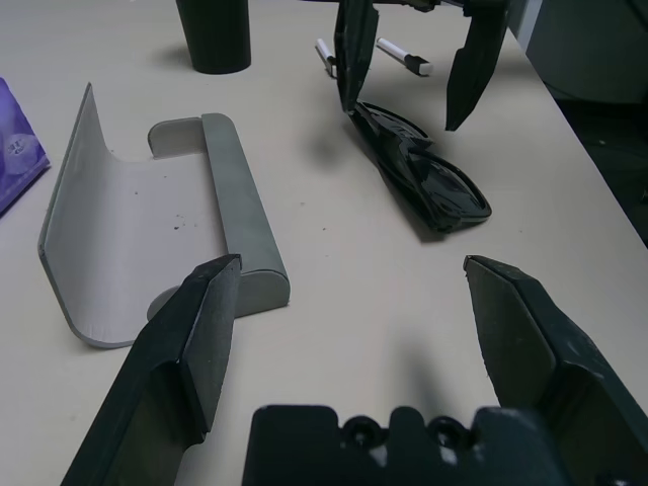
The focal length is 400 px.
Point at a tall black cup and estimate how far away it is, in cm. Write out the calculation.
Pixel: (215, 24)
Edges: (185, 37), (249, 34)
Span in pixels = √((249 - 185)² + (37 - 34)²) = 64 px
Actual span ≈ 6.1 cm
Depth = focal length × actual span / span in pixels = 400 × 6.1 / 64 = 38.1 cm
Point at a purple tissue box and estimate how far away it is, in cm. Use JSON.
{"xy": [23, 159], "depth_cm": 23.9}
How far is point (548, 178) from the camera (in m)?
0.250
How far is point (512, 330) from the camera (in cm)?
9.4
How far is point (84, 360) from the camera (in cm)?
15.7
